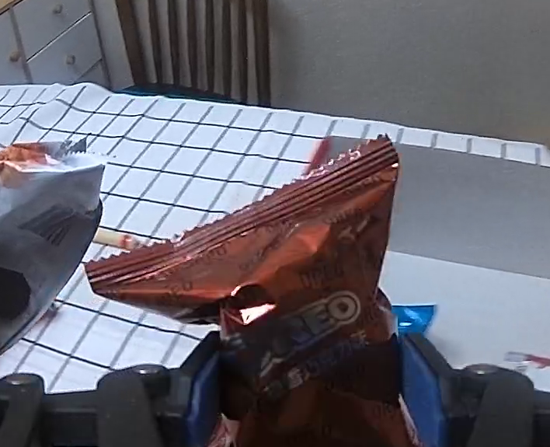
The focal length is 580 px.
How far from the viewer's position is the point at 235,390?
12.3cm

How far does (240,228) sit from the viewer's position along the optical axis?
13.1 cm

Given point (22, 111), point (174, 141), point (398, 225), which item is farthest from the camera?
point (22, 111)

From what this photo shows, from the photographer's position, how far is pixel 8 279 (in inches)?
6.45

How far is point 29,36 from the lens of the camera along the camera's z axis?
3.872 ft

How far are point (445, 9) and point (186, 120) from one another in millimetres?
774

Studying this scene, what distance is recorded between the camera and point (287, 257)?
0.410 feet

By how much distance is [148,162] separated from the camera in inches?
24.60

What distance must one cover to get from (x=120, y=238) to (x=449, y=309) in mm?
298

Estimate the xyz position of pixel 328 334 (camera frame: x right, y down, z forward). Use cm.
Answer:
(1.2, 2.4, 12.5)

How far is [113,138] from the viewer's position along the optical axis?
2.185ft

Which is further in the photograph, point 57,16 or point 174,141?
point 57,16

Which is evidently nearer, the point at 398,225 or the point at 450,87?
the point at 398,225

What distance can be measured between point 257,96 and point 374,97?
0.29 metres

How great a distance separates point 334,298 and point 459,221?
34.8 centimetres

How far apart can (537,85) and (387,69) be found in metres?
0.36

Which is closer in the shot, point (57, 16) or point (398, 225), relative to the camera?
point (398, 225)

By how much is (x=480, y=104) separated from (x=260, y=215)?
130.5 centimetres

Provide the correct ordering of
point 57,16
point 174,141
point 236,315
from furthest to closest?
point 57,16
point 174,141
point 236,315

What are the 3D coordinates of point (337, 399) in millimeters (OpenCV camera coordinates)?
(14, 40, 127)

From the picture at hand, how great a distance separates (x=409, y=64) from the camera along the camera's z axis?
129.0 cm

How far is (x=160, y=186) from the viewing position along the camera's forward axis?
23.27 inches

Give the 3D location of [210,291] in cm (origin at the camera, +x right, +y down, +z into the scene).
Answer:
(-1.4, 1.5, 12.6)
